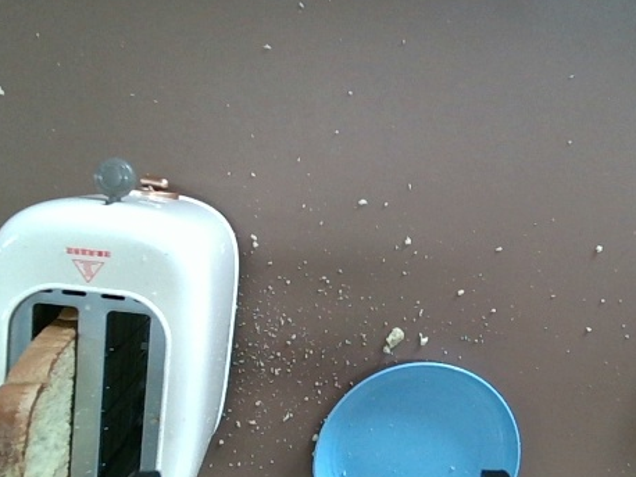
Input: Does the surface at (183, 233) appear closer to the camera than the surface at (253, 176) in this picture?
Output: yes
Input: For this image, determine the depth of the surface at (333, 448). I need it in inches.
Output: approx. 19.4 inches
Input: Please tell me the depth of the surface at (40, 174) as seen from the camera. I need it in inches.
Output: approx. 18.4 inches
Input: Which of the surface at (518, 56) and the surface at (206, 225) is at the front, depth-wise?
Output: the surface at (206, 225)
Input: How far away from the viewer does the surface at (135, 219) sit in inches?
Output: approx. 12.6 inches
